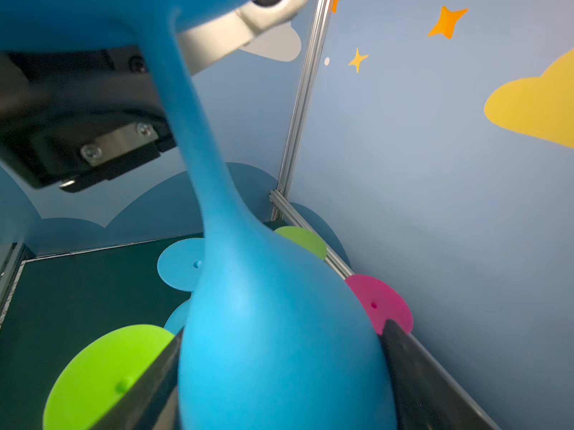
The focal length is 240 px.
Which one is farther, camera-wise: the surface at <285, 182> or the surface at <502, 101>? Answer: The more distant is the surface at <285, 182>.
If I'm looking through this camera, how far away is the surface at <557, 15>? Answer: Roughly 31.7 centimeters.
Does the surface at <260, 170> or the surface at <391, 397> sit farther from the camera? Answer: The surface at <260, 170> is the farther one.
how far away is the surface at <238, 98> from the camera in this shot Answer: It's 67.4 centimeters away.
